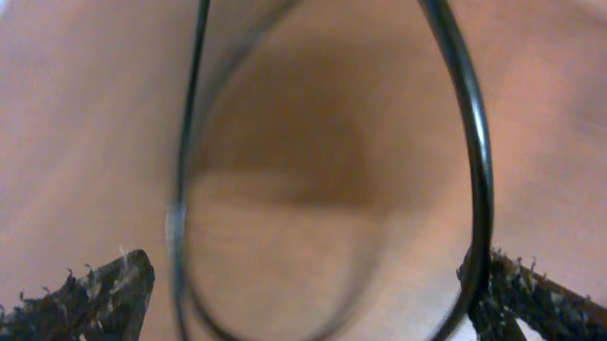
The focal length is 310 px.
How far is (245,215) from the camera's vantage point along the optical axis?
0.163 meters

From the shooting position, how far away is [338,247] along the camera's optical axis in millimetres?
153

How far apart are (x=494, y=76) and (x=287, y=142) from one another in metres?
0.104

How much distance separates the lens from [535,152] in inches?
5.51

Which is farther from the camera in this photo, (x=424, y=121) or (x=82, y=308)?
(x=424, y=121)

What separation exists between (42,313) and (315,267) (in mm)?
113

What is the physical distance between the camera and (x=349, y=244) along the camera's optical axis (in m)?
0.153

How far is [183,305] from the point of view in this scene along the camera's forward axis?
0.166 metres

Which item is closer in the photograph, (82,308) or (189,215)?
(82,308)

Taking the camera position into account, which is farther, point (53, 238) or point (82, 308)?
point (53, 238)

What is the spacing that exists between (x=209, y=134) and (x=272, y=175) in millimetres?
43

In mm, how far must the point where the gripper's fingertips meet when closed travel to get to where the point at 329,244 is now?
61

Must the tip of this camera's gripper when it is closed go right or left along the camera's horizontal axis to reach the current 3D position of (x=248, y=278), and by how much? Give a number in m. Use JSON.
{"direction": "left", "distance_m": 0.027}

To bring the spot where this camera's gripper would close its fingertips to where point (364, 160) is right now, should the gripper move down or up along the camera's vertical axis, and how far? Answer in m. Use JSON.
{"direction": "up", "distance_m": 0.039}

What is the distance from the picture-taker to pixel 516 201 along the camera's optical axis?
14.0 cm

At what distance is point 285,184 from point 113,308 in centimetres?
9.5

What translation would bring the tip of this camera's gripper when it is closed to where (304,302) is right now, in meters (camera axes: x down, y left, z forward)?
(0.033, -0.002, 0.060)

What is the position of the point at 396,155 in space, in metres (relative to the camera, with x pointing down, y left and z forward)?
(-0.006, -0.047, 0.151)

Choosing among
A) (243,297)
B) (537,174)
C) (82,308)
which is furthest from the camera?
(243,297)

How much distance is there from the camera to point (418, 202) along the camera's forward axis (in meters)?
0.148

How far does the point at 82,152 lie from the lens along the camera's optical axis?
182 millimetres

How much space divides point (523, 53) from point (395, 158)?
77mm

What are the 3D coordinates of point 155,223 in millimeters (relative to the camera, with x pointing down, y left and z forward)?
(30, 81, 171)

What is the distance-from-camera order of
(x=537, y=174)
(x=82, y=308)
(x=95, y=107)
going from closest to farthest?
(x=82, y=308) < (x=537, y=174) < (x=95, y=107)

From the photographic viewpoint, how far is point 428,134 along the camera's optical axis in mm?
149

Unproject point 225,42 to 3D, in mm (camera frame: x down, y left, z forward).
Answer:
(-70, 42, 170)

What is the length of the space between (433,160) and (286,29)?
0.102 meters
